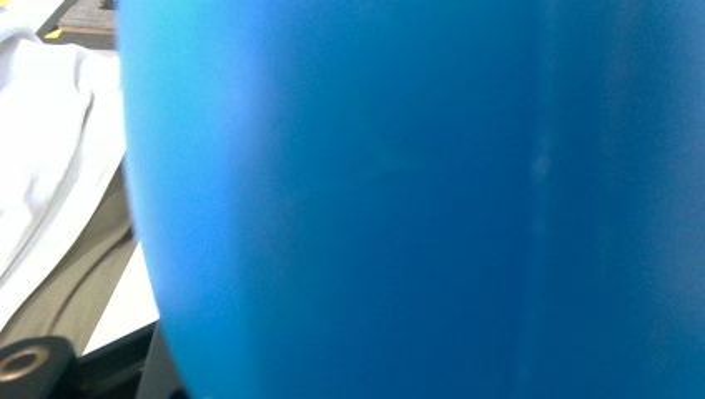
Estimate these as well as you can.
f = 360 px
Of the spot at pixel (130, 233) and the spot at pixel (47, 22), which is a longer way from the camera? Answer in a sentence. The spot at pixel (47, 22) lies farther out.
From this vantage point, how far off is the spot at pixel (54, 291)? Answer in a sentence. The depth is 27.5 cm.
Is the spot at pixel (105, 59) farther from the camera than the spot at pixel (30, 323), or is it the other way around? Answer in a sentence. I'd go with the spot at pixel (105, 59).
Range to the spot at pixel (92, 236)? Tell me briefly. 31.8 cm from the camera.
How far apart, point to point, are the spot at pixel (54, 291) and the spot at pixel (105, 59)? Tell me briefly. Looks like 23.9 cm.
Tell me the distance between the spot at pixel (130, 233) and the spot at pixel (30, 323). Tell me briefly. About 10.6 cm apart.
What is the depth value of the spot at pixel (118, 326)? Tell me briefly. 17.3 cm, roughly.
